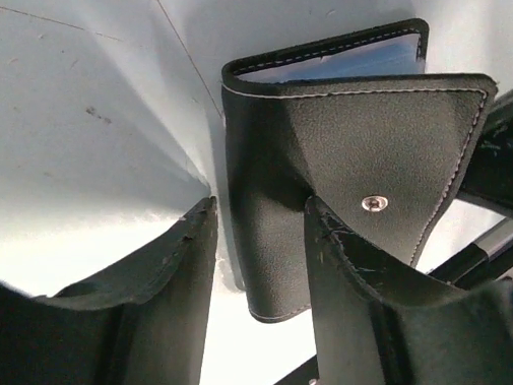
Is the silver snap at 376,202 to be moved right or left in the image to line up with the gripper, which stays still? left
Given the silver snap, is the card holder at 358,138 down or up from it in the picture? up
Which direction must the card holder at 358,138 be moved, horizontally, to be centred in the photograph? left
